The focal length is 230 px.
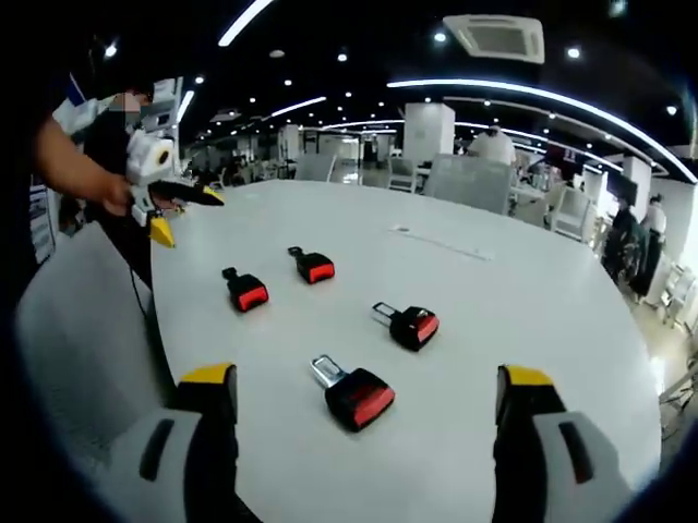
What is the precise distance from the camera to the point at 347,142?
5.910 meters

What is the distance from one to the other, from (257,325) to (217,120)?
737.7 cm

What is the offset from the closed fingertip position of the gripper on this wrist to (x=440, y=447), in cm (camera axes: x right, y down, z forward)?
(6.6, 9.1, 1.7)

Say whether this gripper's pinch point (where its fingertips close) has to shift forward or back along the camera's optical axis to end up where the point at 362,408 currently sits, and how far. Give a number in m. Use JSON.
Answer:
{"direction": "forward", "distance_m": 0.033}

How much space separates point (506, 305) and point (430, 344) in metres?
0.173

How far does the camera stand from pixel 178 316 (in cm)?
27.1

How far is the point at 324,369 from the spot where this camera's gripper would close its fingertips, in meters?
0.102

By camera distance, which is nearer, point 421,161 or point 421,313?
point 421,313

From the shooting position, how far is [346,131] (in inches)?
233.21

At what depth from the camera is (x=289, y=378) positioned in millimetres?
209

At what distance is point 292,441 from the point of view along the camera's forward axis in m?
0.148

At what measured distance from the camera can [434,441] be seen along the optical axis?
0.485ft

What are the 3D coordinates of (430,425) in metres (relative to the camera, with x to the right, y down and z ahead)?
(0.065, 0.141, 0.164)

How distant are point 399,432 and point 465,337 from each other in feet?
0.505

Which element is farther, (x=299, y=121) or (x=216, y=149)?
(x=299, y=121)

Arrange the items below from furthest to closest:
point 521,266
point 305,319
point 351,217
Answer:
point 351,217 > point 521,266 > point 305,319

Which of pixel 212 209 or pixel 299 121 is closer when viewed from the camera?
pixel 212 209

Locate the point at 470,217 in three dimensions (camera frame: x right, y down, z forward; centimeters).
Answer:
(44.4, -19.8, 81.2)

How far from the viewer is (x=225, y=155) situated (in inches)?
211.16

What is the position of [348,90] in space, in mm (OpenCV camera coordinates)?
(-208, -4254, 4345)

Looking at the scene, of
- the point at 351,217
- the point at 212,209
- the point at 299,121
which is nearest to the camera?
the point at 351,217

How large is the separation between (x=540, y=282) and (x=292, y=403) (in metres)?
0.506

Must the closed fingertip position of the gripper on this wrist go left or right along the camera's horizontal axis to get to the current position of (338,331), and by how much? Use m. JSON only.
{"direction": "left", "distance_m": 0.027}

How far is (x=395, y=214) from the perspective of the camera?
30.54 inches

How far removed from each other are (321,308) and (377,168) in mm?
5949

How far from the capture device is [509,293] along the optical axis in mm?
348

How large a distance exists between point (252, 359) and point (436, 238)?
1.670ft
